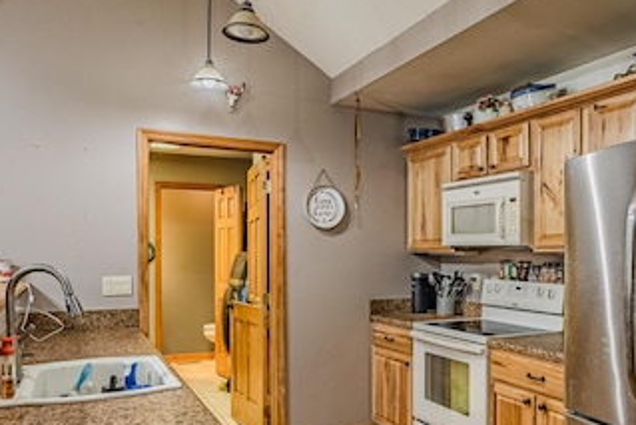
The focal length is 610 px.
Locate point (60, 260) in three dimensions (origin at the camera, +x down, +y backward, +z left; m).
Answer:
(0.27, -3.48, 1.40)

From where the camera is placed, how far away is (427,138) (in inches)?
165

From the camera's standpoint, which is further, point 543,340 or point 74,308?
point 543,340

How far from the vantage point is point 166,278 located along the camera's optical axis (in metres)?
7.28

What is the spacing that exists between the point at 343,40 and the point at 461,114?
86 centimetres

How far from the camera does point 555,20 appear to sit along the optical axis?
2.67m

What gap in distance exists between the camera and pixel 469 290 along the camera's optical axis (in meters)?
4.11

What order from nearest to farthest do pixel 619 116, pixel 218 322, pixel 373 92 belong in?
pixel 619 116, pixel 373 92, pixel 218 322

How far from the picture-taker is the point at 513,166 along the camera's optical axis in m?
3.33

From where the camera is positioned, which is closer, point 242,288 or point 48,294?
point 48,294

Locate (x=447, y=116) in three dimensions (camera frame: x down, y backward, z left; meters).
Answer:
(-0.66, -4.25, -0.91)

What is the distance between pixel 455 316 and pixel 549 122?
155 centimetres

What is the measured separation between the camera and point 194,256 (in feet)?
24.5

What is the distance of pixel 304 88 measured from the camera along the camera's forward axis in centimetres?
415

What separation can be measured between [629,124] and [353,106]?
78.9 inches

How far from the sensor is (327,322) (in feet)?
13.5

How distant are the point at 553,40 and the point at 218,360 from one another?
456 centimetres

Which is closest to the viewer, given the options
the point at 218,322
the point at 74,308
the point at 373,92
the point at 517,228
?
the point at 74,308

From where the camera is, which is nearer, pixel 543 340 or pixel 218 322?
pixel 543 340

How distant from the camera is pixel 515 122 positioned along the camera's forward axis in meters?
3.33

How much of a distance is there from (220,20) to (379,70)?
108cm

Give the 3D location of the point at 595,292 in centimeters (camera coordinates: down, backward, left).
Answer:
(29, -210, -100)

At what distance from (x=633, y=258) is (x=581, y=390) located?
57cm
